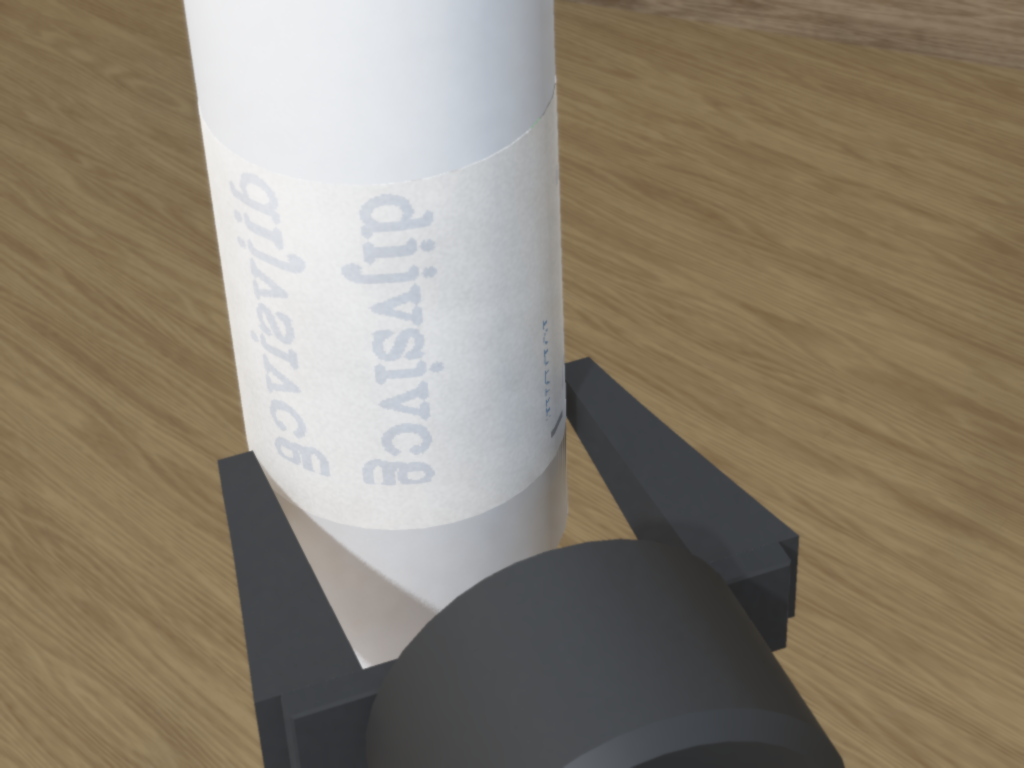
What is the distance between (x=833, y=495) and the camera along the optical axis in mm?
2105

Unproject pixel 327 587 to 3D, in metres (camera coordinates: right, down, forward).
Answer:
(-0.034, 0.038, 0.436)

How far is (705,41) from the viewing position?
2890 mm

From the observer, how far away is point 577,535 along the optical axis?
2.128 metres

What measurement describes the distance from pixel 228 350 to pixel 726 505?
2.123 meters

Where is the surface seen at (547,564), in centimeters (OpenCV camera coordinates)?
(0.6, 2.8, 36.6)

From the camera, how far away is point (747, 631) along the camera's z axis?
36.9 cm

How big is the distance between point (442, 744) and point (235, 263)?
94mm

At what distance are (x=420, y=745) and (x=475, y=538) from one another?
73mm

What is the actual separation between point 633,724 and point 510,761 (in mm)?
19

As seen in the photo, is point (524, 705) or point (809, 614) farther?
point (809, 614)

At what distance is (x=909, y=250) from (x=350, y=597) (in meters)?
2.033

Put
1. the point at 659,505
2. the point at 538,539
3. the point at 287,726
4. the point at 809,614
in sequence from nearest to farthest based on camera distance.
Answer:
1. the point at 287,726
2. the point at 659,505
3. the point at 538,539
4. the point at 809,614

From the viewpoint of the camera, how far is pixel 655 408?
2.268 metres

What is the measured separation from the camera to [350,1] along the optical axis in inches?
13.85

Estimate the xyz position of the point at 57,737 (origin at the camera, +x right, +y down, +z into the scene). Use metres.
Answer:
(-0.392, 0.305, 2.034)

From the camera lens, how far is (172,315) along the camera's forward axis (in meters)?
2.589

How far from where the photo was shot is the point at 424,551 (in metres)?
0.425

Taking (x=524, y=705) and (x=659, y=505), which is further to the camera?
(x=659, y=505)

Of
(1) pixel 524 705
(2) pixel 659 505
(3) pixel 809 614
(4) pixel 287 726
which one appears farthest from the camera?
(3) pixel 809 614

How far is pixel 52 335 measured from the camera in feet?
8.540

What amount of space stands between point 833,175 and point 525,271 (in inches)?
86.79
